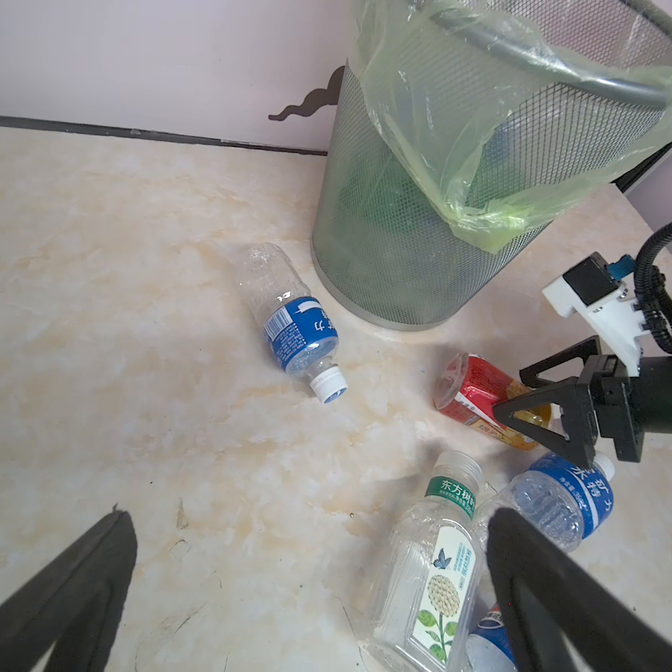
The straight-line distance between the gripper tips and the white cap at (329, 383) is 9.7 in.
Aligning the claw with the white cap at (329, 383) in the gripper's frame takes 0.9 in to the right and 4.4 in down.
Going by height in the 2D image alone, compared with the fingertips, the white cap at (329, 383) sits higher.
